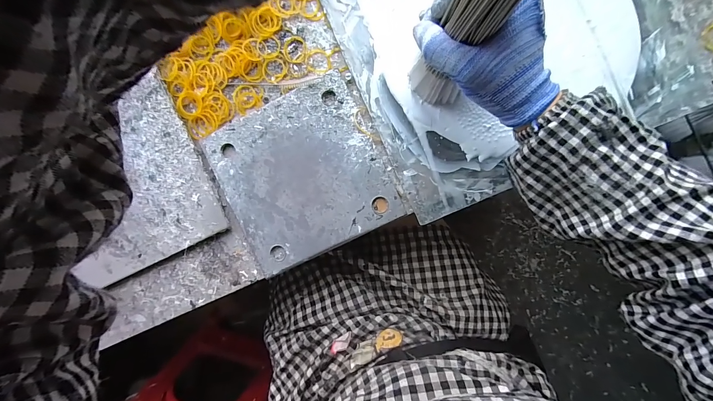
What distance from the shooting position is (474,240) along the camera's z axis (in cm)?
103.4

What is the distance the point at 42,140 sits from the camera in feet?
0.23

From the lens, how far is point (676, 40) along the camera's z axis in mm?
326

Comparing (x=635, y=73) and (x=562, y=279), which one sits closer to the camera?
(x=635, y=73)

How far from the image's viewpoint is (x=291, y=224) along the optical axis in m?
0.37

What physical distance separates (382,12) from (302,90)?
0.13m

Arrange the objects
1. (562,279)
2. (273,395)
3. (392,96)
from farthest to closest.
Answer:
(562,279), (273,395), (392,96)

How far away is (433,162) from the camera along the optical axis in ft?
1.16

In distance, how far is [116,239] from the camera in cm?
37.8

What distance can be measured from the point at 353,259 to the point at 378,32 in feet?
0.99

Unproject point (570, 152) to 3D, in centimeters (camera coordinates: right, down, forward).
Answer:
(17.3, -3.9, 24.5)

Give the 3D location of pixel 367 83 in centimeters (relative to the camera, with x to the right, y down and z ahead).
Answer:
(1.3, -13.7, 35.5)

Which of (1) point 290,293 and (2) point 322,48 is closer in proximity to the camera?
(2) point 322,48

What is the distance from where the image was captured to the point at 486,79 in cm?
23.8

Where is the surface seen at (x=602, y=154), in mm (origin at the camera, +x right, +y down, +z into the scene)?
(194, -36, 239)

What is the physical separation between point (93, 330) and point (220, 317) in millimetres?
1066

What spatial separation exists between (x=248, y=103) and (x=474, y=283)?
1.302ft

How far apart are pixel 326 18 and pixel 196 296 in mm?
379

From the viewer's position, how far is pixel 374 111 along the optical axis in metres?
0.36

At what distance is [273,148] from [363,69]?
0.14 meters

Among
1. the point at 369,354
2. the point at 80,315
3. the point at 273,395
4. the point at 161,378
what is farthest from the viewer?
the point at 161,378

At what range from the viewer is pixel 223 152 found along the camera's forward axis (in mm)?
374

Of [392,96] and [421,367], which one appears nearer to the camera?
[421,367]
